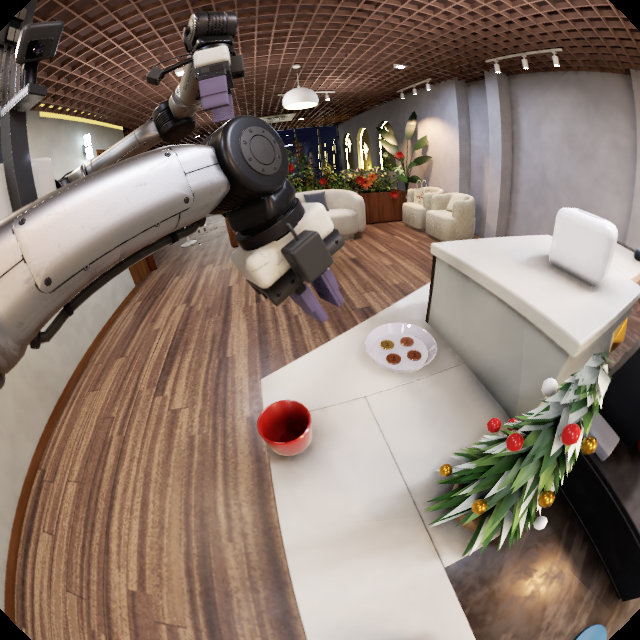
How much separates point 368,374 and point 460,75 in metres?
4.664

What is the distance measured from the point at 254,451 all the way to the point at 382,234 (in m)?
3.760

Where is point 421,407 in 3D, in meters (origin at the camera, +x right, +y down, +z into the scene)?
(0.138, 0.119, 0.321)

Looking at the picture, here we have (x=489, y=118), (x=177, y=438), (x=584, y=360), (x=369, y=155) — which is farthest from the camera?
(x=369, y=155)

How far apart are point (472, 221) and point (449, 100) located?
7.155 ft

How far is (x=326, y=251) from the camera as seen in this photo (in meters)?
0.220

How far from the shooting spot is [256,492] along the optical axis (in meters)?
1.011

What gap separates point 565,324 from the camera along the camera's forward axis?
0.597ft

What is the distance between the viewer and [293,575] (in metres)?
0.163

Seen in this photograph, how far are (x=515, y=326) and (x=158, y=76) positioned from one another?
62.2cm

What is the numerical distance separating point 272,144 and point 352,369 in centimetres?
32.6

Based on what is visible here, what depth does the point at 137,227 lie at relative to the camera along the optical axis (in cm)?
11.3

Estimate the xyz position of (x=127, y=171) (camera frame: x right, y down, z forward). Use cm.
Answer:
(-10.7, -8.3, 10.0)

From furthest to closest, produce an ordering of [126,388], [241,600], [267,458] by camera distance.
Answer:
[126,388]
[267,458]
[241,600]

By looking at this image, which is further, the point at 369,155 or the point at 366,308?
the point at 369,155

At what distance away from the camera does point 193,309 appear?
8.422 feet

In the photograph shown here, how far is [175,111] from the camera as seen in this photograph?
39.6cm

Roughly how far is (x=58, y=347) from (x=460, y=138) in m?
5.916

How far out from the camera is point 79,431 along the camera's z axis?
1239 millimetres

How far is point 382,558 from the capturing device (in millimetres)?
171

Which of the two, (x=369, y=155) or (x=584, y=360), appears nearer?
(x=584, y=360)

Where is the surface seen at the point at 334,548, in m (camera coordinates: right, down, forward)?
(0.014, 0.226, 0.187)

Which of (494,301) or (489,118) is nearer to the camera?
(494,301)
